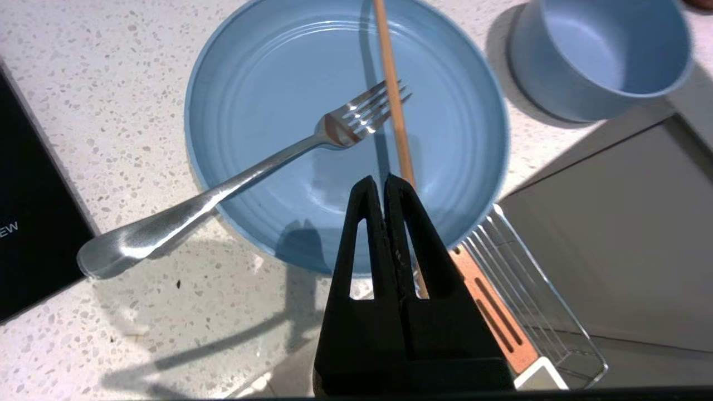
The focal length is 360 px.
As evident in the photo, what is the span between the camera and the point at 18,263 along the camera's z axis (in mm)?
192

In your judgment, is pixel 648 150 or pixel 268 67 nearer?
pixel 268 67

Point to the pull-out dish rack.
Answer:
(535, 312)

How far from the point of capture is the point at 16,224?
7.75 inches

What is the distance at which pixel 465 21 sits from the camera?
281mm

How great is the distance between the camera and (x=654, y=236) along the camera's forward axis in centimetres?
45.7

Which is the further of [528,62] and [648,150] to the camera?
[648,150]

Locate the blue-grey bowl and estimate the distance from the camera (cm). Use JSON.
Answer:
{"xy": [601, 50], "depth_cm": 27.9}

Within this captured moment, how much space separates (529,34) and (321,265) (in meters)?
0.202

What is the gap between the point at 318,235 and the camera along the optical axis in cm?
21.1

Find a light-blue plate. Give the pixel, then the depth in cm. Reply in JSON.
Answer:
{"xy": [267, 73], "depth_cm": 23.6}

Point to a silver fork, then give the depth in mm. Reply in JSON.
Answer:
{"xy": [262, 167], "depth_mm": 200}

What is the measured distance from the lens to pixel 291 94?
236 millimetres

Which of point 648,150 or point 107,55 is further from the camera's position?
point 648,150

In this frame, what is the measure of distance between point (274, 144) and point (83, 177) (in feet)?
0.379

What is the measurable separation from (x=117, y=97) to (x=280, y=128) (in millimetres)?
108

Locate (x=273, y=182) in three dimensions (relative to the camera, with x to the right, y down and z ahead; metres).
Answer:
(-0.048, -0.014, 0.219)

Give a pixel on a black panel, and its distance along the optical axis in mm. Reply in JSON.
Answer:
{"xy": [33, 195], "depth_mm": 203}

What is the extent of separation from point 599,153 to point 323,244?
42.8 centimetres

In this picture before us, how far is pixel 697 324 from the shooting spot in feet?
1.575

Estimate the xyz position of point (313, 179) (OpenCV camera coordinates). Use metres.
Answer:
(-0.024, -0.016, 0.224)

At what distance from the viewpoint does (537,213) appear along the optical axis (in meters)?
0.622
